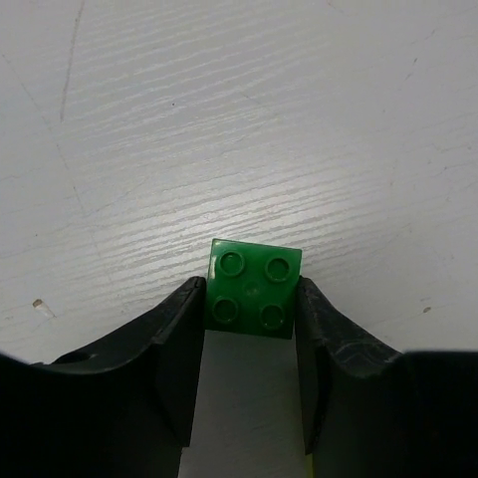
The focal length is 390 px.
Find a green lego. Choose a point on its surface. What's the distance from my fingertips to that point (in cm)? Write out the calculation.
Where the fingertips would meet: pixel (250, 286), depth ~ 14.9 cm
Green lego: pixel (253, 278), depth ~ 13.3 cm
Ahead = object depth - fingertip depth = 13.3 - 14.9 = -1.6 cm
Right of the fingertips ~ 0.2 cm
Down from the fingertips ~ -0.5 cm
Straight-line distance = sqrt(ahead**2 + right**2 + down**2) = sqrt((-1.6)**2 + 0.2**2 + (-0.5)**2) = 1.7 cm
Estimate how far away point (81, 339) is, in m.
0.149
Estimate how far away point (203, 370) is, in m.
0.151
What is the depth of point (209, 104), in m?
0.158
